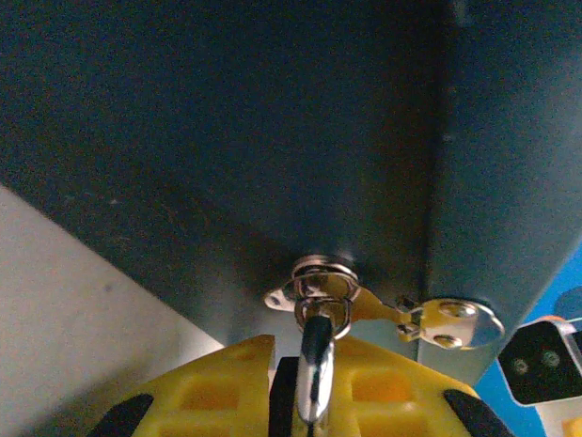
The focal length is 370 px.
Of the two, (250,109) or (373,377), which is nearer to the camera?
(250,109)

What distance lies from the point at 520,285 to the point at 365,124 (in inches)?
1.69

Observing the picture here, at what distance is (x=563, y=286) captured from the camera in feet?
1.76

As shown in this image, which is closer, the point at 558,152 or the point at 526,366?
the point at 558,152

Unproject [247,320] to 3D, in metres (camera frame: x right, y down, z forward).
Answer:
(-0.011, 0.025, 0.091)

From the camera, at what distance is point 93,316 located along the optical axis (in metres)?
0.07

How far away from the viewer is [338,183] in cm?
4.9

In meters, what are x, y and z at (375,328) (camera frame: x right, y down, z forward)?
(0.021, 0.027, 0.091)

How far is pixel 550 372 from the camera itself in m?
0.20

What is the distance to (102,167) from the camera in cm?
5.0

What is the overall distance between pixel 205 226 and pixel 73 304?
0.03m

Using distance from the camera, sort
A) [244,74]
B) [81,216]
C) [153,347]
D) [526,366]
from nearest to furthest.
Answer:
[244,74], [81,216], [153,347], [526,366]

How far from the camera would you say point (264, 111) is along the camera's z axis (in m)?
0.04

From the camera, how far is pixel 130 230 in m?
0.06

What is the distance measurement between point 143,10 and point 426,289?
2.41 inches

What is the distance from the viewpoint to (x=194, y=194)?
2.11 inches

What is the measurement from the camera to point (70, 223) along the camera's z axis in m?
0.06

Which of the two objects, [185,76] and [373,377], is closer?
[185,76]

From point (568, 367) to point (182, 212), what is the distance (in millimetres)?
228

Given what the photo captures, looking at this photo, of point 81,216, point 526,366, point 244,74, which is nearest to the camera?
point 244,74

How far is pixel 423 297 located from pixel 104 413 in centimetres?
6.6

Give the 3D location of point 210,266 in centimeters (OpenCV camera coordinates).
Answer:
(-1.5, 0.9, 7.0)
